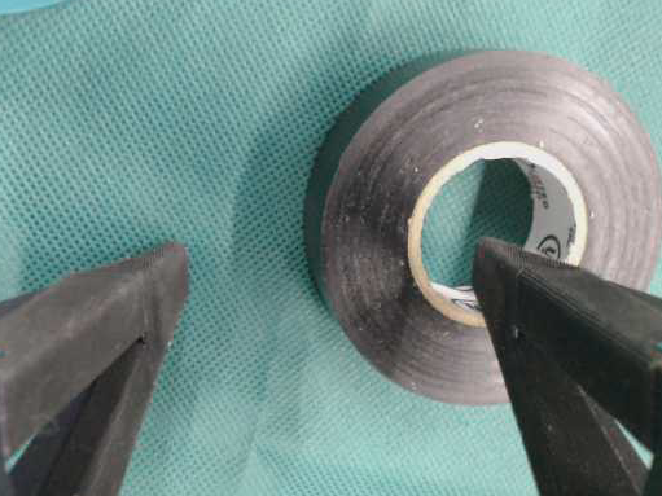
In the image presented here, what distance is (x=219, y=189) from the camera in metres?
0.163

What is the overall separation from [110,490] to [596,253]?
101mm

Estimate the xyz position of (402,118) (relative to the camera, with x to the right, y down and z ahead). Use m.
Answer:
(0.013, -0.023, 0.149)

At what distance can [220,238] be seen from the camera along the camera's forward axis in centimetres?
16.5

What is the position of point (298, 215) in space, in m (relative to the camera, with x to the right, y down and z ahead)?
(-0.007, -0.007, 0.168)

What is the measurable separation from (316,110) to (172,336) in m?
0.053

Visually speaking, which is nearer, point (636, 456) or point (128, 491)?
point (636, 456)

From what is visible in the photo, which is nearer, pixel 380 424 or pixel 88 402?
pixel 88 402

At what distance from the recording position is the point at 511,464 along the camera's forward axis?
0.192 m

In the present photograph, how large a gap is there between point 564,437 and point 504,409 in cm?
5.9

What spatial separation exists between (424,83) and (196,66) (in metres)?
0.043

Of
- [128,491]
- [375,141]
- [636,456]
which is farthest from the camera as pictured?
[128,491]

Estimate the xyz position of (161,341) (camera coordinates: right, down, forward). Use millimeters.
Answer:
(-32, 17, 154)

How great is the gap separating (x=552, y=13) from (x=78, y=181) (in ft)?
0.331

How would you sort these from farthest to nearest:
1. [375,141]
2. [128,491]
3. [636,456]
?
[128,491]
[375,141]
[636,456]

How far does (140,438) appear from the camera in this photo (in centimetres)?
17.1

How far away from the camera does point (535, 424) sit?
133mm

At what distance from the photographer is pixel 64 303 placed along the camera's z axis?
4.79 inches

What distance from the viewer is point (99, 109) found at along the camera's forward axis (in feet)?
0.505

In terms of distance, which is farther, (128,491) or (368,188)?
(128,491)

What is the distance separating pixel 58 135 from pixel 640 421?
0.369ft

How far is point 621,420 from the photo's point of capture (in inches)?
3.93

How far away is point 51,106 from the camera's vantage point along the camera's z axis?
0.499 ft
